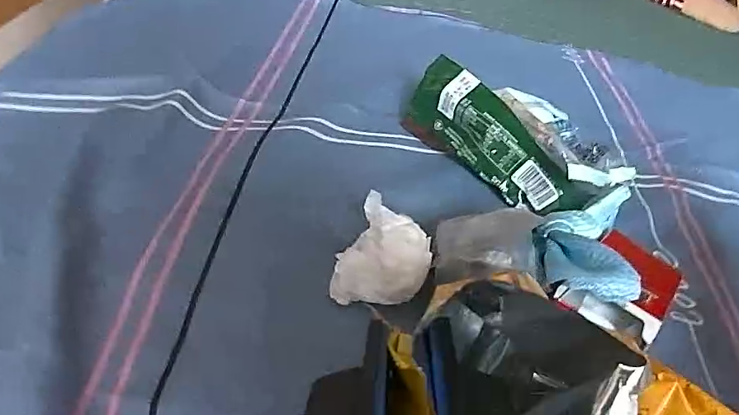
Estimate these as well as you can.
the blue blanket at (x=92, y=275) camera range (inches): 9.2
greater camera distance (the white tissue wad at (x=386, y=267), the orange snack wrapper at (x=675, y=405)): white tissue wad
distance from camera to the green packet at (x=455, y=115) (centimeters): 34.0
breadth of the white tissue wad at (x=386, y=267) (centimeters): 3.9
